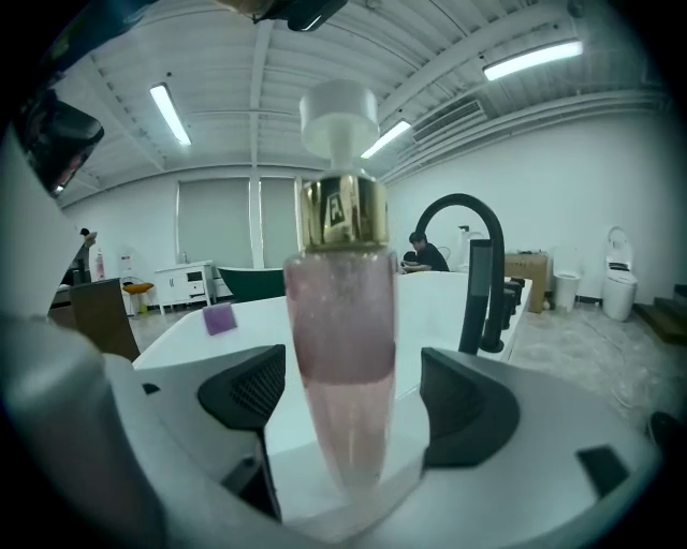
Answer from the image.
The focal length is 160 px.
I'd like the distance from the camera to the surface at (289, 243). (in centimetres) 338.8 cm
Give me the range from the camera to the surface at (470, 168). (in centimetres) 210.2 cm
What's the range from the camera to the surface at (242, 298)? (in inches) 97.3 in
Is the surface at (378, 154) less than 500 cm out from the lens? Yes
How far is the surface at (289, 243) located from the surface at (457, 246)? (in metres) 3.386 m
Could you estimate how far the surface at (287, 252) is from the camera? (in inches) 133.1 in
